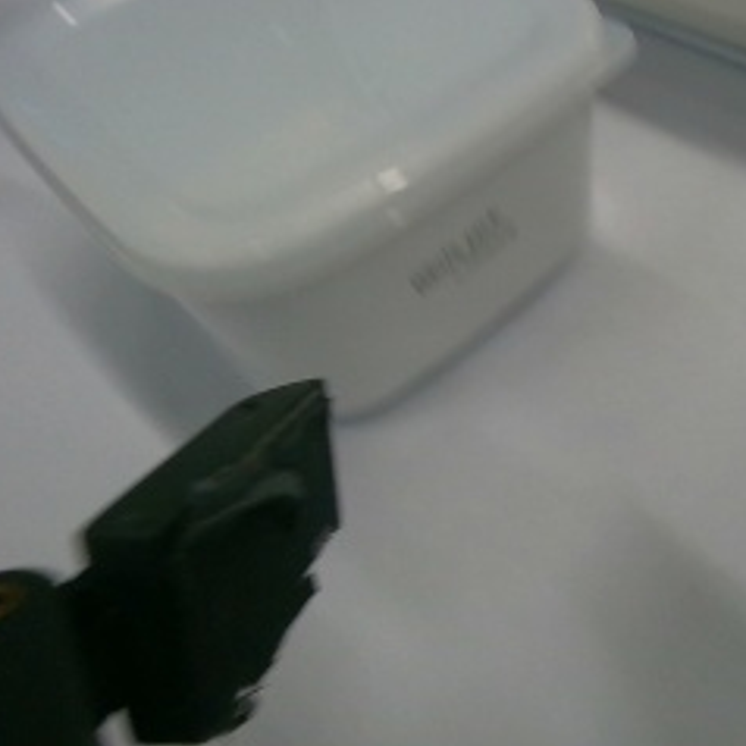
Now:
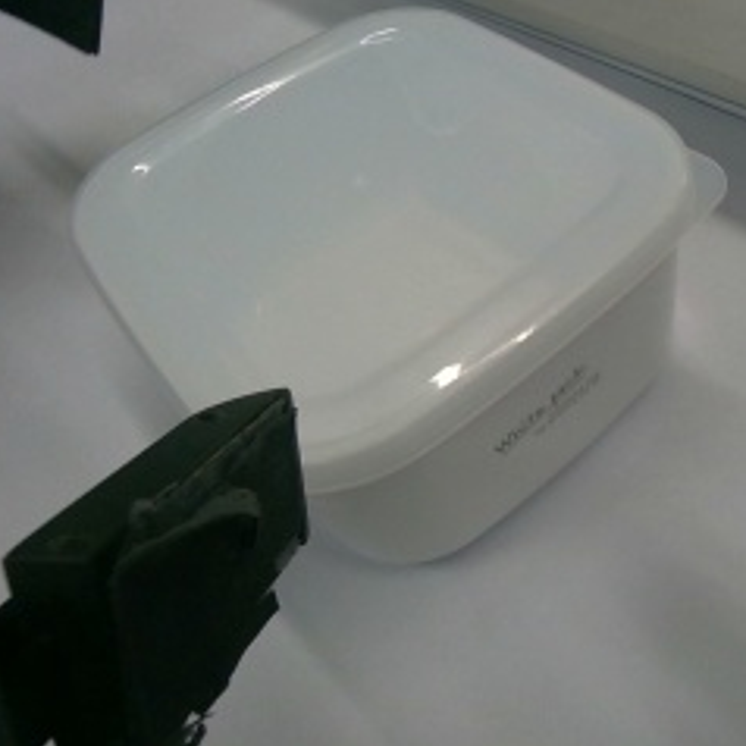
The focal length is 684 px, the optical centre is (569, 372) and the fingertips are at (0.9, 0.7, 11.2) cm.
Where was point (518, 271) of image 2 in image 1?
[431, 110]
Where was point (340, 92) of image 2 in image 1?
out of view
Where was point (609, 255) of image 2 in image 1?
[518, 93]
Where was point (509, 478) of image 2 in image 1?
[430, 322]
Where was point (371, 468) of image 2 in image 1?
[277, 276]
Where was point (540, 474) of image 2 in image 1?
[458, 332]
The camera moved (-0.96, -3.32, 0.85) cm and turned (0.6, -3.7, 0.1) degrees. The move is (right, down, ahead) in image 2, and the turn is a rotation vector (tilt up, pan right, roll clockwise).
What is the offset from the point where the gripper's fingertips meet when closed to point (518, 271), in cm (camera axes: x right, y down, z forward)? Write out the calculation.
Same point in image 1: (431, 110)
Lens distortion: small
With the camera's turn undone = (431, 110) rotated by (-0.6, 3.7, -0.1) degrees = (476, 121)
Shift in y = 121 - 271 = -150 px
Pixels from centre = 121 - 372 = -251 px
Depth = (focal length * move down - pixels from centre * move ahead) / shift = (684 * (-3.32) - (-251) * 0.85) / (-150) = (-2270.88 - (-213.35)) / (-150) = -2057.53 / (-150) = 13.7 cm
Right of the camera = (x - centre x) * depth / focal length = (518 - 569) * 13.7 / 684 = -1.0 cm
Down from the camera = (y - centre y) * depth / focal length = (271 - 372) * 13.7 / 684 = -2.0 cm
Offset = (right, down, depth) - fingertips = (-1.0, -2.0, 13.7) - (0.9, 0.7, 11.2) = (-1.9, -2.7, 2.5) cm
Would closing now pinch that exact spot? no
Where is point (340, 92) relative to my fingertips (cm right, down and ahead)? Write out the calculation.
Same point in image 1: out of view, so can't triangulate
Depth: about 16.9 cm
Right of the camera = (x - centre x) * depth / focal length = (340 - 569) * 16.9 / 684 = -5.7 cm
Down from the camera = (y - centre y) * depth / focal length = (92 - 372) * 16.9 / 684 = -6.9 cm
Offset = (right, down, depth) - fingertips = (-5.7, -6.9, 16.9) - (0.9, 0.7, 11.2) = (-6.6, -7.6, 5.7) cm
Would closing now pinch that exact spot? no
